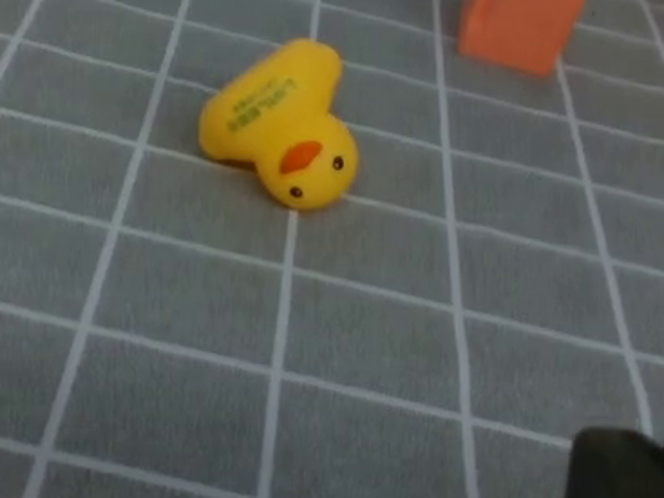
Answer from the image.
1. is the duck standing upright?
No, it's lying on its side.
2. Which is at less depth: the surface at (x=310, y=317) or the surface at (x=94, y=96)?
The surface at (x=310, y=317), by the look of it.
3. Find the distance between the surface at (x=265, y=113) and the camera.
296 mm or so.
4. What's the as-the-crow-flies distance from the surface at (x=310, y=317) to the yellow duck seen at (x=279, y=118)?
My estimate is 56 mm.
5. depth from camera for the yellow duck seen at (x=279, y=118)
About 296 mm.
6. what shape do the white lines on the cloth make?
They form a grid of squares.
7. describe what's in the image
A yellow toy duck lies on a grey cloth with a white grid, with part of an orange block at the top and a dark gripper tip at the bottom right.
